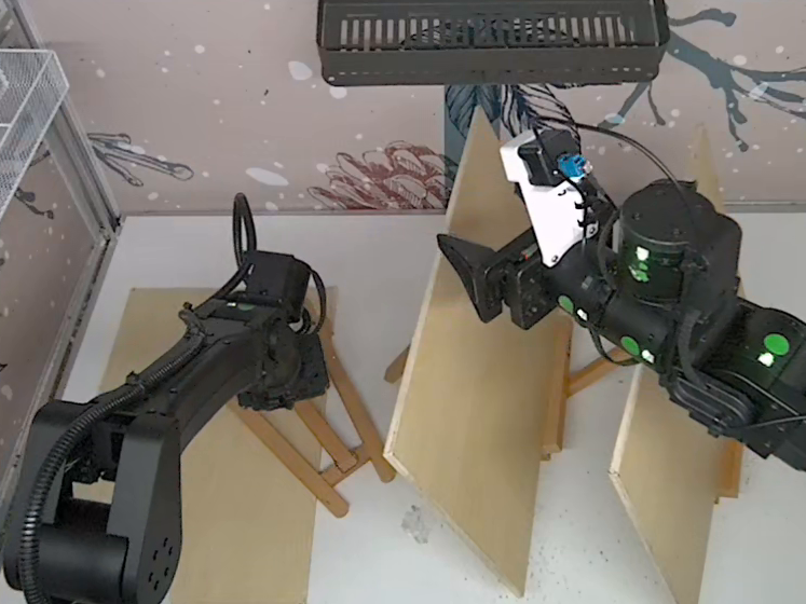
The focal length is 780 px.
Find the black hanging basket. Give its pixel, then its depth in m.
(370, 32), 0.949 m
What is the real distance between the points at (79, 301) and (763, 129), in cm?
105.7
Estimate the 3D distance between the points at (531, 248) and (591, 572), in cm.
48.4
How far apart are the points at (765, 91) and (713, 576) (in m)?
0.673
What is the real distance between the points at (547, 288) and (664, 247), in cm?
12.9
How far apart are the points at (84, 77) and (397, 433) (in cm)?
74.9
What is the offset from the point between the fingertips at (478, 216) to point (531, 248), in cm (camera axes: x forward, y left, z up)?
-9.0, -3.3, -3.1
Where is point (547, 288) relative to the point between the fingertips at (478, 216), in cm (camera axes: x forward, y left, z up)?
-7.6, -4.7, -5.9
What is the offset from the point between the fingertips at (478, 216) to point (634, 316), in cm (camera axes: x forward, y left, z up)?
-12.6, -9.9, -7.8
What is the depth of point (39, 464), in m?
0.501
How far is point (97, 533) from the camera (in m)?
0.489
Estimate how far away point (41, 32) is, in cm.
102.7
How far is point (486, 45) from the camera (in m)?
1.060
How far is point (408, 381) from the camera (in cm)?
66.4
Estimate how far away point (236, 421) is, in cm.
97.6
